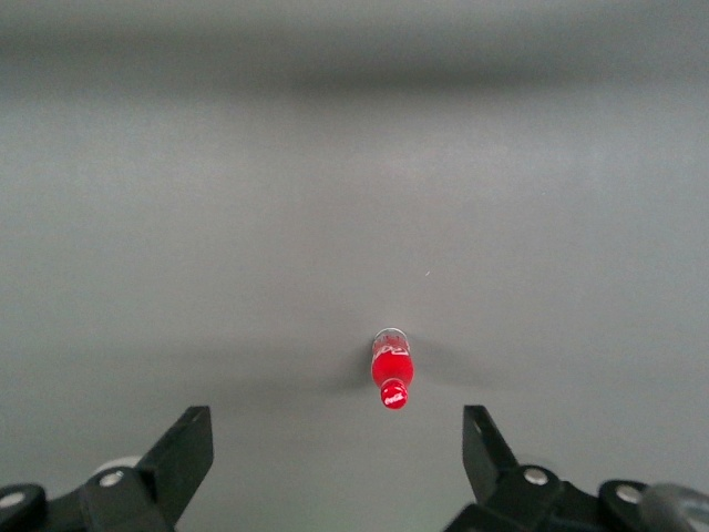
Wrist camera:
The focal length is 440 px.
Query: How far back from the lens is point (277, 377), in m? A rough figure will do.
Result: It's roughly 0.65 meters from the lens.
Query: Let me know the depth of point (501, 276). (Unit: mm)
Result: 620 millimeters.
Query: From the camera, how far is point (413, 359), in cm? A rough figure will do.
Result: It's 66 centimeters away.
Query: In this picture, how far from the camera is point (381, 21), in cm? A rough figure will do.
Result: 58 centimeters from the camera.
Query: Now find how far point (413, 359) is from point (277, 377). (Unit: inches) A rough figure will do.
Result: Straight line: 8 inches.
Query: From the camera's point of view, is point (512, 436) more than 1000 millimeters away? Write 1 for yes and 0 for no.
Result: 0
